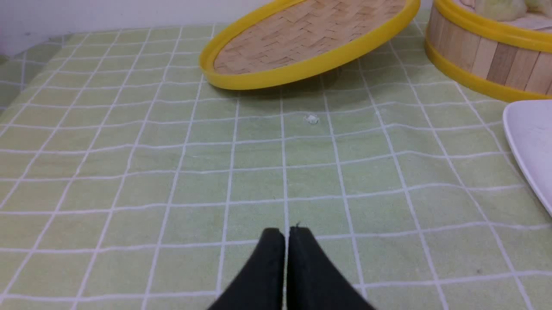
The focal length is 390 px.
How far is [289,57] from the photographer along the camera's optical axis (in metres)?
0.462

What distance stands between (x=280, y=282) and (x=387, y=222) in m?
0.222

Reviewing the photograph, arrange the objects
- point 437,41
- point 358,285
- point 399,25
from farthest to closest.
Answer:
point 437,41
point 399,25
point 358,285

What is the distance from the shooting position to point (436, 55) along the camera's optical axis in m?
0.449

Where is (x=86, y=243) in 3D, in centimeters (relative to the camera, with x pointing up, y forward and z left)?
(-6.4, 29.8, 14.6)

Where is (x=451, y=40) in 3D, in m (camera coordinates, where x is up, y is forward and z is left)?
(0.128, 0.417, -0.185)

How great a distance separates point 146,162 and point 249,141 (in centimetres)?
9.8

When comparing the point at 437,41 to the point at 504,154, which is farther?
the point at 437,41

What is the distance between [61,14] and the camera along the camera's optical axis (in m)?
0.589

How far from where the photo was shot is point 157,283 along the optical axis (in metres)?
0.269

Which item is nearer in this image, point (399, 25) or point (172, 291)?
point (172, 291)

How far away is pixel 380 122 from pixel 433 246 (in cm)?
14.5

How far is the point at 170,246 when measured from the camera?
291 millimetres

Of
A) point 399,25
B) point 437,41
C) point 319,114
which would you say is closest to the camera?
point 399,25

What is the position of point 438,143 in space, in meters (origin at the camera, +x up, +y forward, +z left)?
(0.015, 0.355, -0.146)

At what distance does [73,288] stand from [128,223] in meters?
0.060

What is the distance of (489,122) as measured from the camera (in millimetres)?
373

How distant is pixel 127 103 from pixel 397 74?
0.309 metres

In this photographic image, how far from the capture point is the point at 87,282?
0.273 m

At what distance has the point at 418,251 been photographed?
27.3 centimetres

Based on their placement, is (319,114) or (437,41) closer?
(319,114)

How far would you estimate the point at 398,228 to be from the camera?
288 mm

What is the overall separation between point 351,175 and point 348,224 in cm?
5.3
